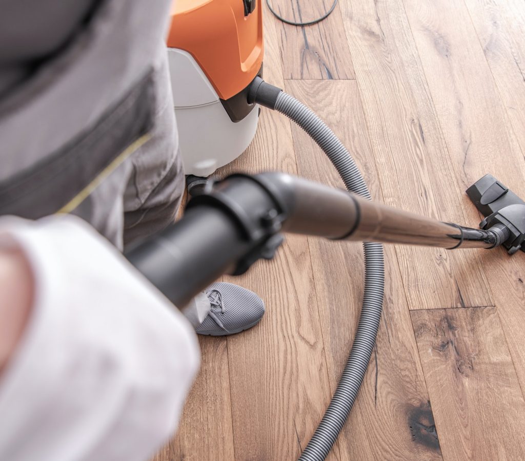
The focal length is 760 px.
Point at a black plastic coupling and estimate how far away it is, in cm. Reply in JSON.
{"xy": [263, 93], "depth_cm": 175.2}
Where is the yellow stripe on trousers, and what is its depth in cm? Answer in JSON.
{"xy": [104, 174], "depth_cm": 92.7}
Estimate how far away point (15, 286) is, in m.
0.640
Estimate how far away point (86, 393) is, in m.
0.629
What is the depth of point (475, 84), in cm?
220.4
